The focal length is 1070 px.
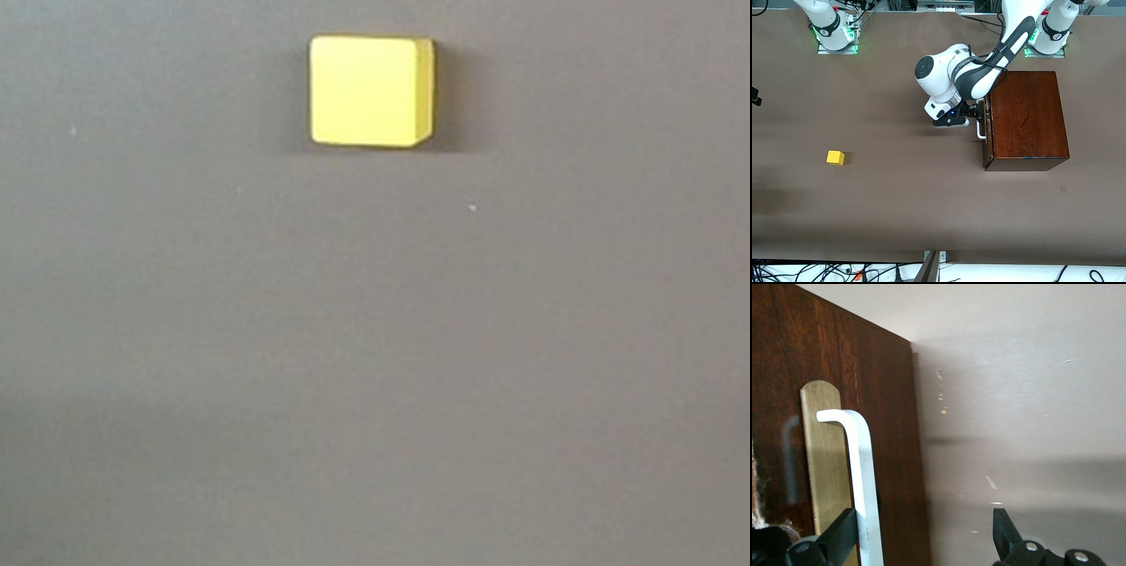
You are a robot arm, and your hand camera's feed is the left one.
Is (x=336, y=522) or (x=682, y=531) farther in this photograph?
(x=336, y=522)

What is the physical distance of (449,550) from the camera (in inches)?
23.75

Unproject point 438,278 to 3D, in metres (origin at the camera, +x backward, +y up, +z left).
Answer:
(-0.568, 0.002, -0.035)

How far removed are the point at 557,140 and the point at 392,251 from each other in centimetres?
10.5

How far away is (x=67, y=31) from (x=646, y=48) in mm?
297

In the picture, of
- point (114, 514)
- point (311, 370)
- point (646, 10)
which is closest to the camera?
point (646, 10)

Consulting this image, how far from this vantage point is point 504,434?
22.85 inches

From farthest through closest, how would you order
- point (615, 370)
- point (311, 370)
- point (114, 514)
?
point (114, 514), point (311, 370), point (615, 370)

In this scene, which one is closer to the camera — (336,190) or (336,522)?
(336,190)

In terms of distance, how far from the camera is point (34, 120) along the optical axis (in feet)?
1.962

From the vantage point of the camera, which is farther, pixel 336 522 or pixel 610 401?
pixel 336 522

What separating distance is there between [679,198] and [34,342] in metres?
0.357

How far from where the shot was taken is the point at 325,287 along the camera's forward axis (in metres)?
0.584

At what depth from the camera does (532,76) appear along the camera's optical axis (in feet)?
1.749

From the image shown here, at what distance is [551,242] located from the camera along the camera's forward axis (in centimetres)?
55.0

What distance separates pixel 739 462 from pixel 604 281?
0.402 feet

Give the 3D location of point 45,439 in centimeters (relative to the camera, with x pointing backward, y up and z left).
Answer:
(-64.0, -8.5, 17.7)

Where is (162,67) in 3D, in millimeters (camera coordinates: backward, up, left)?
(-576, 111, 107)

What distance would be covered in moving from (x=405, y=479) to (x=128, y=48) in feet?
0.882

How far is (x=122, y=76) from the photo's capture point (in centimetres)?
58.1

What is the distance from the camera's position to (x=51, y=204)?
607 millimetres

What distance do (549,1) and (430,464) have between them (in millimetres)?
255

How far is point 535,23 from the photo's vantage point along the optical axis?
1.727 feet
